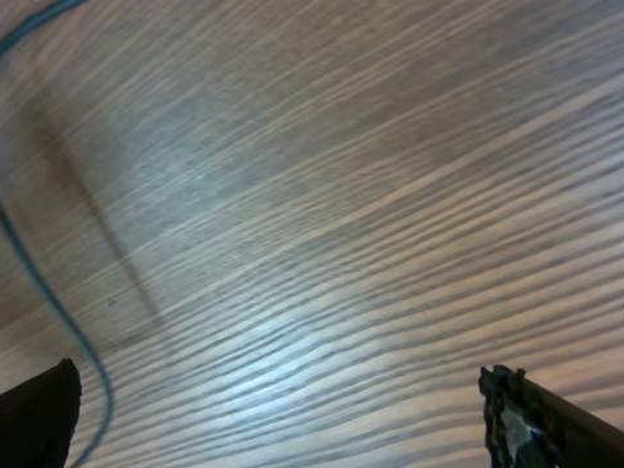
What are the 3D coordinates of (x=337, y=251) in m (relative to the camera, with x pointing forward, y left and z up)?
(0.189, -0.011, -0.008)

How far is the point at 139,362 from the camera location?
0.784 feet

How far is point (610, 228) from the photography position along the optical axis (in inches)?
6.60

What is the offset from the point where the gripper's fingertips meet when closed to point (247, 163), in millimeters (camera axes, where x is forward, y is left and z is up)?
(84, 21, 65)

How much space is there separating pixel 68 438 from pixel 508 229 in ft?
0.536

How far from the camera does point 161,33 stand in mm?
162

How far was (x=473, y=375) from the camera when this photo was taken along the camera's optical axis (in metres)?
0.205

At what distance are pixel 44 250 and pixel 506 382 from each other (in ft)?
0.735

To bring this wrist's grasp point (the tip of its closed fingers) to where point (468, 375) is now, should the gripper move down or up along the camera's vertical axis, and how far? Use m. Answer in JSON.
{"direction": "down", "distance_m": 0.033}

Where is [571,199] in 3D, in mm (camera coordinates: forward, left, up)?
(165, -98, 13)

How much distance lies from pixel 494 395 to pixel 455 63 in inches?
4.41

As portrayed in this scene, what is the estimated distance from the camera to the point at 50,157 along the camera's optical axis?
19.3cm

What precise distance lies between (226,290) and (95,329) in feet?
0.297

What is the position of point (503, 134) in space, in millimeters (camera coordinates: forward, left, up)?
(159, -70, 37)

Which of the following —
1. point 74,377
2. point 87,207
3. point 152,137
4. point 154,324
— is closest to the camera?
point 74,377

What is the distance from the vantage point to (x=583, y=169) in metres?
0.160

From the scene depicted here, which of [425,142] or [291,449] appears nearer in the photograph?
[425,142]

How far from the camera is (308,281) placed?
0.198m

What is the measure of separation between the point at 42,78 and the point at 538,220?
21.7cm

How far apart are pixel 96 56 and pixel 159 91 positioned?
0.099ft

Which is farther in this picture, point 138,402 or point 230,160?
point 138,402

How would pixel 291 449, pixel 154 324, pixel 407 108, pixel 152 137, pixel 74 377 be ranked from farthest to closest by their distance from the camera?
pixel 291 449 > pixel 154 324 > pixel 152 137 > pixel 407 108 > pixel 74 377

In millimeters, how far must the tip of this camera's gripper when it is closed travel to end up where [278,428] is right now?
167

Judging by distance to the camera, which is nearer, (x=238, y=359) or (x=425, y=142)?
(x=425, y=142)

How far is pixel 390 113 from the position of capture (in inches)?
6.38

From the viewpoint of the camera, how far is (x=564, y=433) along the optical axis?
2.86 inches

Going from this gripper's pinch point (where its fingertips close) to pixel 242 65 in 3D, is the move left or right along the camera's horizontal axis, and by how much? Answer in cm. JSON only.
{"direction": "left", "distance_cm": 2.1}
